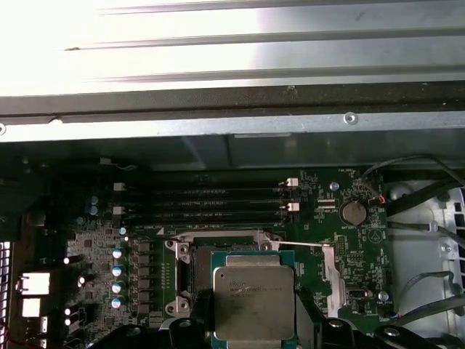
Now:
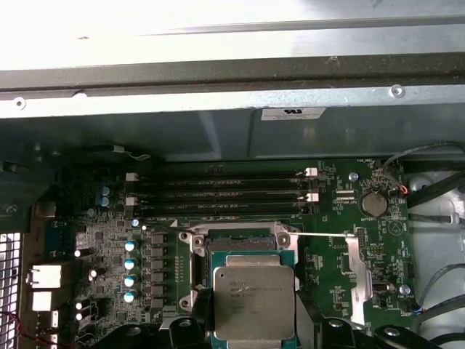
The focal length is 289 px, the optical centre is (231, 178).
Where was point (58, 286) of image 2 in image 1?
[47, 292]
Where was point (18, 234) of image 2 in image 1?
[8, 243]
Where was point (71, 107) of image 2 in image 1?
[47, 132]
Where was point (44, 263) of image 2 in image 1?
[34, 270]
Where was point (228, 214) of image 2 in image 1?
[213, 223]
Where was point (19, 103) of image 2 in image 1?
[0, 129]
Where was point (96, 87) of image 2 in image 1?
[70, 114]
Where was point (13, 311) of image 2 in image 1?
[3, 317]
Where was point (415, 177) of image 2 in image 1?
[395, 185]
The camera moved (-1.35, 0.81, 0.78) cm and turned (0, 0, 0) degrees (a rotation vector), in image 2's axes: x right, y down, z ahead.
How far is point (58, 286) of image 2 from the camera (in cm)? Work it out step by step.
In image 1: (47, 292)
Lens distortion: small
Without the rotation = (47, 292) rotated by (0, 0, 0) degrees = (47, 292)
Shift in x = 47 - 58 = -11 px
Pixels from centre = 47 - 231 = -184 px
Depth = (focal length · move right - pixels from centre · move ahead) / shift = (289 · (-1.35) - (-184) · 0.78) / (-11) = (-390.15 - (-143.52)) / (-11) = -246.63 / (-11) = 22.4 cm
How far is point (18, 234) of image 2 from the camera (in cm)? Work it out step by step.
In image 1: (8, 243)
Lens distortion: small
Without the rotation = (8, 243) rotated by (0, 0, 0) degrees = (8, 243)
Shift in x = 8 - 18 = -10 px
Pixels from centre = 8 - 231 = -223 px
Depth = (focal length · move right - pixels from centre · move ahead) / shift = (289 · (-1.35) - (-223) · 0.78) / (-10) = (-390.15 - (-173.94)) / (-10) = -216.21 / (-10) = 21.6 cm
